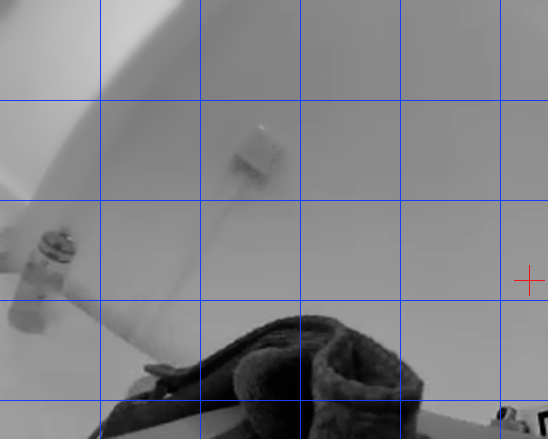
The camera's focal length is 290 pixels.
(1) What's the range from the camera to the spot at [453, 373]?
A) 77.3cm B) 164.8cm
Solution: A)
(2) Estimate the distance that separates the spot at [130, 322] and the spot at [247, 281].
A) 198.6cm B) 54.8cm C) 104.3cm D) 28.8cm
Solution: D)
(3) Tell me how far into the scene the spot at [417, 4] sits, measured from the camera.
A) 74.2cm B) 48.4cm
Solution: A)
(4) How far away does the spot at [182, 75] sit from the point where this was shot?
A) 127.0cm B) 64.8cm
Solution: B)
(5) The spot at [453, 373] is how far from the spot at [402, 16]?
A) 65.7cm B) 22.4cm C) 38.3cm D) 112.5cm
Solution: D)
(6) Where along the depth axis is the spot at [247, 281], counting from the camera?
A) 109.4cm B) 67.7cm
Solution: B)
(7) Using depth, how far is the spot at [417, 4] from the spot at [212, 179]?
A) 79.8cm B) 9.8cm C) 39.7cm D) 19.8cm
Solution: A)
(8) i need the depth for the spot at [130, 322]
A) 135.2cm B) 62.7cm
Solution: B)
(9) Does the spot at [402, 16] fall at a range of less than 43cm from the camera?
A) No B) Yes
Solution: A)
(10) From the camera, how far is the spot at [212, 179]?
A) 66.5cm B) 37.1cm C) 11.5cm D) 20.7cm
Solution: A)
